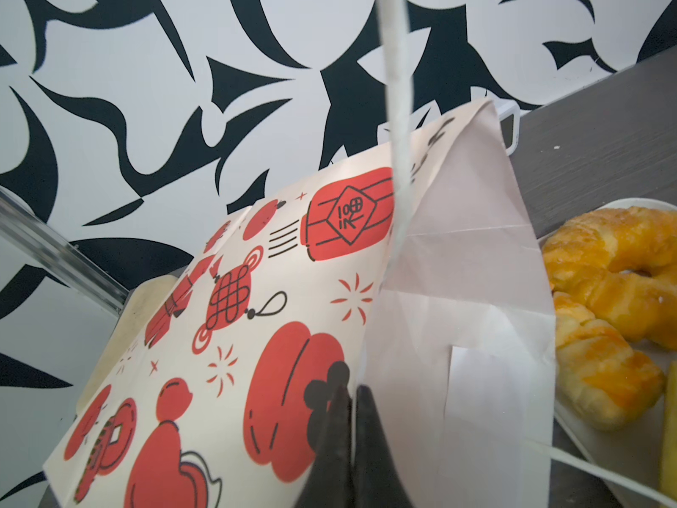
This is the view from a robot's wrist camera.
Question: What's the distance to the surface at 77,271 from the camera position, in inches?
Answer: 19.1 inches or so.

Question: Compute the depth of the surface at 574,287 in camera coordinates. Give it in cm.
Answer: 22.8 centimeters.

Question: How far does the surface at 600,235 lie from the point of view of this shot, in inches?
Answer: Its depth is about 9.5 inches.

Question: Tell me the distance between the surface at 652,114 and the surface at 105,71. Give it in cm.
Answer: I get 73.0 centimeters.

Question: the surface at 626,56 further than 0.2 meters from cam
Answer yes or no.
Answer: yes

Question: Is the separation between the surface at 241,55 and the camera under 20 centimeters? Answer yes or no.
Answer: no

